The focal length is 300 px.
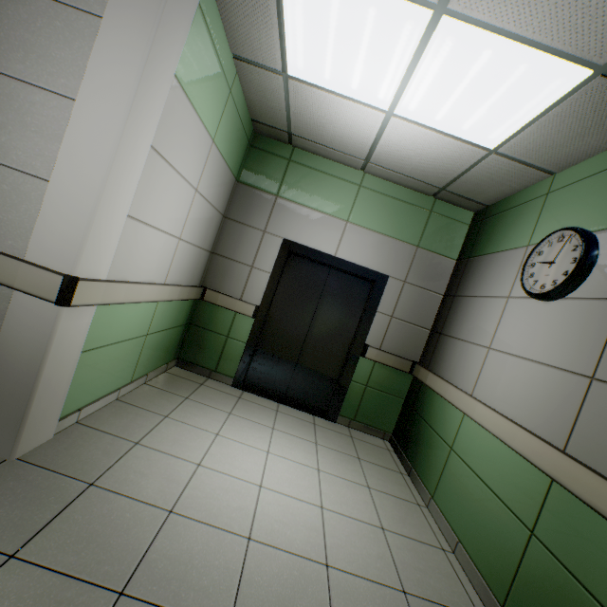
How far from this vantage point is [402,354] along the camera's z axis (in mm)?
4117

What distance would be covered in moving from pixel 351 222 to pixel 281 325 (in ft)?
5.55

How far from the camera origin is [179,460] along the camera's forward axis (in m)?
2.30

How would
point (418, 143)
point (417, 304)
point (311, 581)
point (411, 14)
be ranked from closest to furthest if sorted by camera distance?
point (311, 581), point (411, 14), point (418, 143), point (417, 304)

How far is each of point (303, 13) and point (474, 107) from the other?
142 cm

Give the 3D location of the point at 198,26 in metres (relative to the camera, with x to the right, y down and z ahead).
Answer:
(-0.73, -1.93, 2.12)

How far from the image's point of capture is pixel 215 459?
246 centimetres

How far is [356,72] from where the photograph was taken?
240cm

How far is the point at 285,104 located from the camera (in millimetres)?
3178

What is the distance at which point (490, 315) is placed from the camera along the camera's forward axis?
9.68ft

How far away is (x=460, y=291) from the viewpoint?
3680 mm

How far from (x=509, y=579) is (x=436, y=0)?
3.43 m

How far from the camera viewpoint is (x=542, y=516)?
1809 mm

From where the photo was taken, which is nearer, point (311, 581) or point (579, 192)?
point (311, 581)

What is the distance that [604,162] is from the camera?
2266 millimetres

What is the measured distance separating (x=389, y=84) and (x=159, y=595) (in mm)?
3487

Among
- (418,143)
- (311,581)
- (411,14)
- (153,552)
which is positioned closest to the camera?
(153,552)

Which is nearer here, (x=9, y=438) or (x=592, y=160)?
(x=9, y=438)

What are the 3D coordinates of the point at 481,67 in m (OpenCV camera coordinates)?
(1.17, -1.54, 1.99)

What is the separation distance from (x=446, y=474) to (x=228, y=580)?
2097 millimetres

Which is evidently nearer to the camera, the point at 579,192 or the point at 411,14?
the point at 411,14

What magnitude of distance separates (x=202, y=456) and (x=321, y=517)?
1.02 m

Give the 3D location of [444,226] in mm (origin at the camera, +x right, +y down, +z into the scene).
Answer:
(1885, -1035, 4062)
